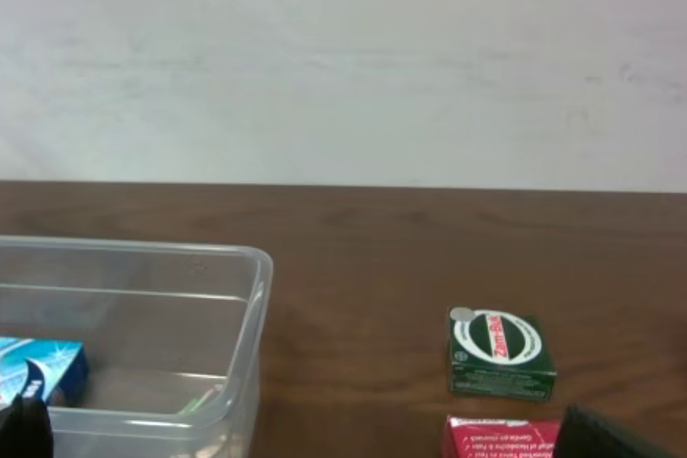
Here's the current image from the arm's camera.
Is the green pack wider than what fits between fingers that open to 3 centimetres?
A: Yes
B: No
A
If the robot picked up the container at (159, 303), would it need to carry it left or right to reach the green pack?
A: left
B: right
B
